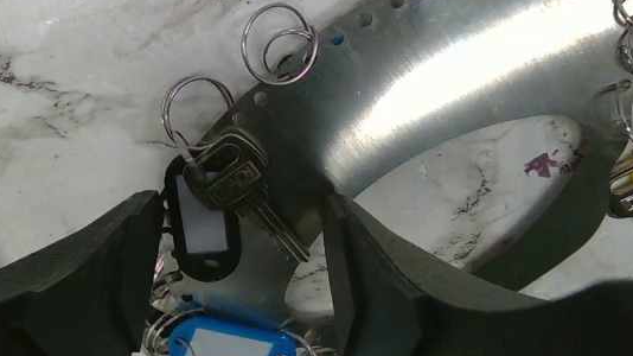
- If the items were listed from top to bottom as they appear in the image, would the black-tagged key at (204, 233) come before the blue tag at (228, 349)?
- Yes.
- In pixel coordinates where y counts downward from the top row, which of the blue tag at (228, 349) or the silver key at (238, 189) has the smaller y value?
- The silver key.
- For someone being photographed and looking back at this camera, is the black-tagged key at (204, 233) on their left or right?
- Right.
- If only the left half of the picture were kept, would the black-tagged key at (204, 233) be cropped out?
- No.
